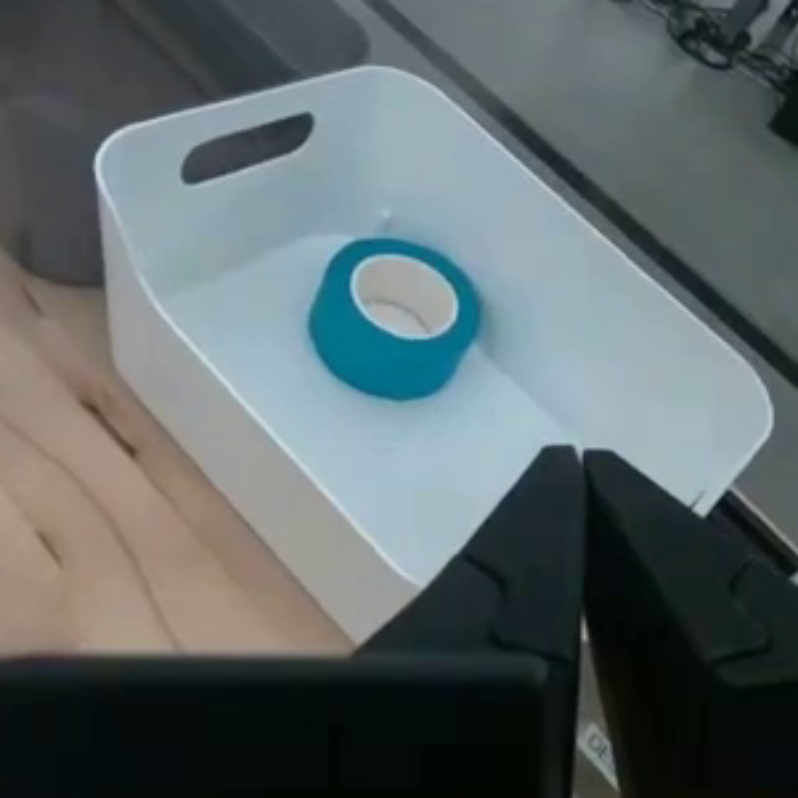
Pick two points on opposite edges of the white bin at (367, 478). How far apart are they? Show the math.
Real size ≈ 15.1 cm
Edge pixels: (222, 488), (555, 196)
Apparent size = sqrt((555 - 222)^2 + (488 - 196)^2) = 443 px
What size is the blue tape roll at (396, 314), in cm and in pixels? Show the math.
Real size ≈ 6.0 cm
Edge pixels: (320, 282), (465, 354)
Apparent size = sqrt((465 - 320)^2 + (354 - 282)^2) = 162 px
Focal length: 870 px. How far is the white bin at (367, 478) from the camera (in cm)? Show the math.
Distance from the camera = focal length * real size / apparent size = 870 * 15.1 / 443 = 29.7 cm
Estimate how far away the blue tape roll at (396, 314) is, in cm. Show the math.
Distance from the camera = focal length * real size / apparent size = 870 * 6.0 / 162 = 32.2 cm
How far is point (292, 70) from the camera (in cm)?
36.5
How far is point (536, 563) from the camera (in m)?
0.073
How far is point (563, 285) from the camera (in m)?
0.322
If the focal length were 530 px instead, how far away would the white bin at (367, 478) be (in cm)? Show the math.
Distance from the camera = focal length * real size / apparent size = 530 * 15.1 / 443 = 18.1 cm
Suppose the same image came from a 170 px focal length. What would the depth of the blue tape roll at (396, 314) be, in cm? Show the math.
Distance from the camera = focal length * real size / apparent size = 170 * 6.0 / 162 = 6.3 cm
